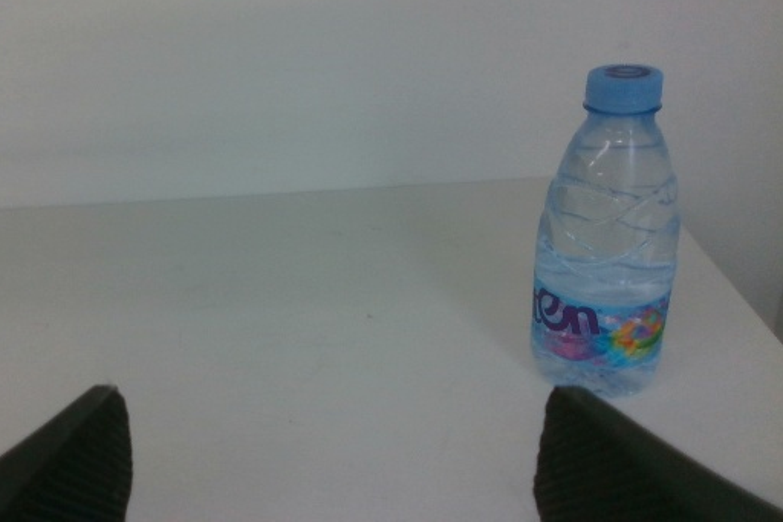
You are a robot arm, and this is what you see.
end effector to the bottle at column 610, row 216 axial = 20 cm
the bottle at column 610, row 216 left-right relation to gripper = right
